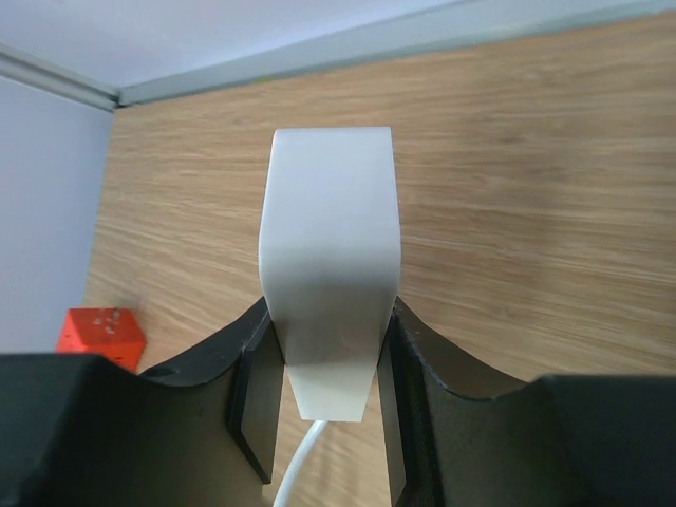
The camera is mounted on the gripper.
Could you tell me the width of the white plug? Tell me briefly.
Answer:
Close to 1.2 in.
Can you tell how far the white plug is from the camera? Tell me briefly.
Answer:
That's 3.4 in.
